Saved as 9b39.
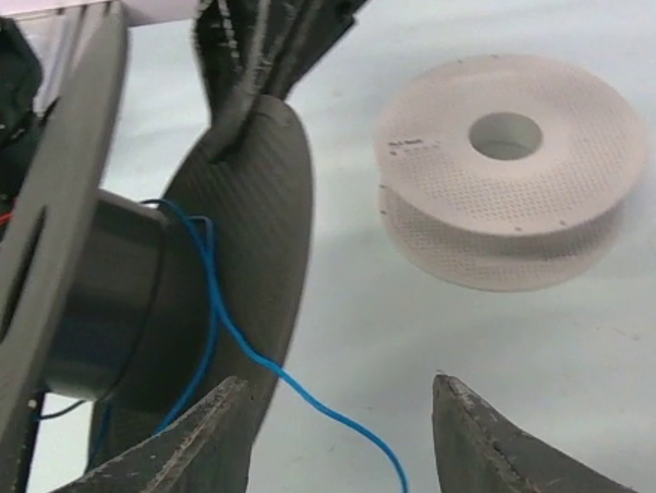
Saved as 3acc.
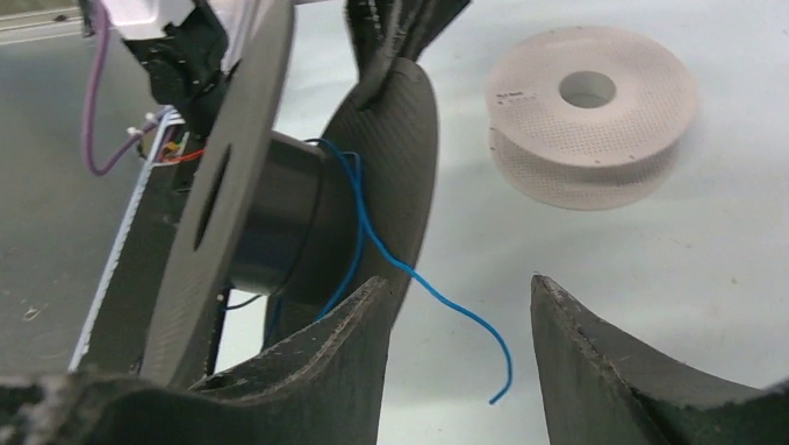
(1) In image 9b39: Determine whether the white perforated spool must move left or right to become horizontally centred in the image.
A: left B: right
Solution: A
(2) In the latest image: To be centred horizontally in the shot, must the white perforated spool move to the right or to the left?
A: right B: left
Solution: B
